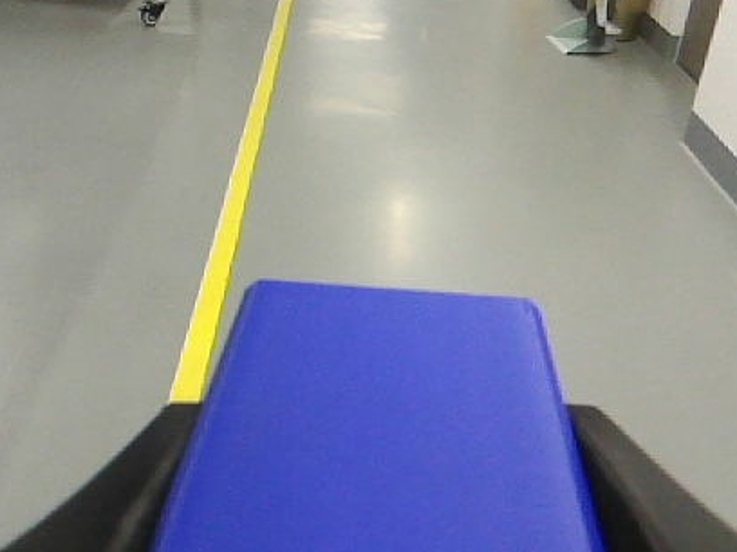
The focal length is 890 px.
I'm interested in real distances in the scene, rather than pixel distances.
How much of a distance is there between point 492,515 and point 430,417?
0.018 m

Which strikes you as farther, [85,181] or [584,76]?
[584,76]

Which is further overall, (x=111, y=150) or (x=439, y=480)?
(x=111, y=150)

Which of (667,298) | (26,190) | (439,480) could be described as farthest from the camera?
(26,190)

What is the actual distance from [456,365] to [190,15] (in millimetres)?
3804

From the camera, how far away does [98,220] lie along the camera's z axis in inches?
85.83

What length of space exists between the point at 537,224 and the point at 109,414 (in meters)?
1.254

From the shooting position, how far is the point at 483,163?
8.832 ft

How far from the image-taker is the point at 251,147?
263.4 cm

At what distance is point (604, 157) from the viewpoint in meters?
2.807

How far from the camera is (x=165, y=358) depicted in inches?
68.92

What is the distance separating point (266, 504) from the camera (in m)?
0.110

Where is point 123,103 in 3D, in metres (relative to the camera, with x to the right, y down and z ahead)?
(-0.768, -0.543, 2.823)

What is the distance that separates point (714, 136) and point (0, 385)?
6.968 feet

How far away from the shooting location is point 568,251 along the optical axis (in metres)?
2.270

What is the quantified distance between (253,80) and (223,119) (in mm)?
380

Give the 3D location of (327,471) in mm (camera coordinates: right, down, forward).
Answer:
(-5, 25, 115)

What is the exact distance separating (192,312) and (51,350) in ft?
0.946

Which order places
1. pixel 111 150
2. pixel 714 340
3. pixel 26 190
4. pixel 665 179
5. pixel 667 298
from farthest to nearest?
pixel 665 179 → pixel 111 150 → pixel 26 190 → pixel 667 298 → pixel 714 340

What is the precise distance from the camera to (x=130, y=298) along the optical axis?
1.911 metres

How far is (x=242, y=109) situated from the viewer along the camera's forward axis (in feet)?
9.425

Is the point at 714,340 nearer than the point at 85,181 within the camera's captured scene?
Yes

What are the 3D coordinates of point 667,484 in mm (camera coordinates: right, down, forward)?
(35, 25, 106)
